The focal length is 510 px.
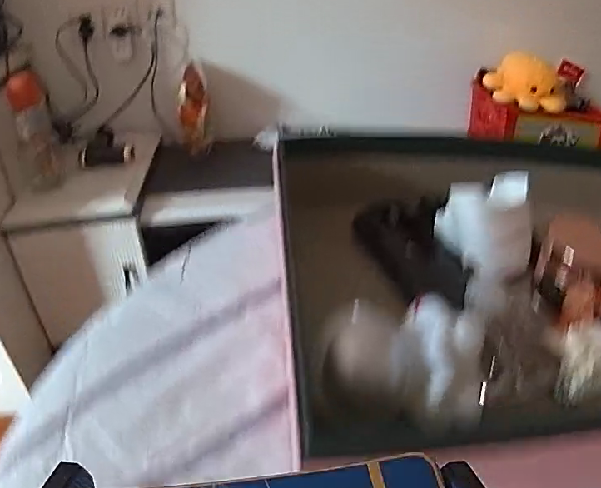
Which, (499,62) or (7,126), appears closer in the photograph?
(7,126)

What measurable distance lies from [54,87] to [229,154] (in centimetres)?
48.0

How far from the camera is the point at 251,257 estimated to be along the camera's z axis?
0.312 m

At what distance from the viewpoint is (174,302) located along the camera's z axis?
0.279 meters

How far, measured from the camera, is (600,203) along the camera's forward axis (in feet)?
1.206

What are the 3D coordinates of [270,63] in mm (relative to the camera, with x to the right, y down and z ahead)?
(-65, -444, 1204)

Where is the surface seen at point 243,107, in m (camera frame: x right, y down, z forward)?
(-0.138, -0.346, 1.259)

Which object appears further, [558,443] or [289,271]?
[289,271]

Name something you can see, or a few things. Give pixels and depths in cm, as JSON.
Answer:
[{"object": "pink storage box", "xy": [561, 462], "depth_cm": 15.7}]

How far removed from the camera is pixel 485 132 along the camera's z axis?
121.1cm

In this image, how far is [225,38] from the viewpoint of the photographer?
1.158m

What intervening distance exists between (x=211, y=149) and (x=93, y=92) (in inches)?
13.23

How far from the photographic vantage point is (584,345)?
0.688 ft

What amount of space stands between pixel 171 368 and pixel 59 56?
3.745ft

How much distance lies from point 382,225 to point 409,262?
37 mm

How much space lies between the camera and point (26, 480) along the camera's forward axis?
0.180 meters

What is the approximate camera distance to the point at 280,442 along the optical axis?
0.666ft

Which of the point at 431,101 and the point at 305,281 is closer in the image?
the point at 305,281
